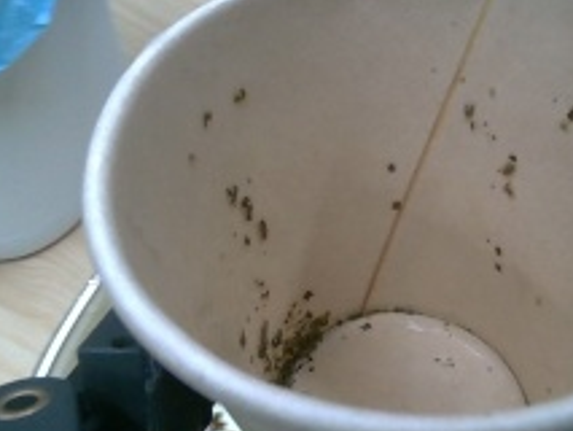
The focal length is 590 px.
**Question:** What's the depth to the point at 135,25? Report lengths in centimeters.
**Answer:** 58.1

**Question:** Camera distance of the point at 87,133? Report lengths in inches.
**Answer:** 15.1

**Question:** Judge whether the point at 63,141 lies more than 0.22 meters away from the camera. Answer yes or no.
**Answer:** Yes

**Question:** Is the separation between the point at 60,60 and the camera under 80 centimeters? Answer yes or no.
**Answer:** Yes

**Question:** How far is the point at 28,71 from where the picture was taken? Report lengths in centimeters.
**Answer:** 31.9

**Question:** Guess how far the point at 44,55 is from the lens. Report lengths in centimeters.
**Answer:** 32.5

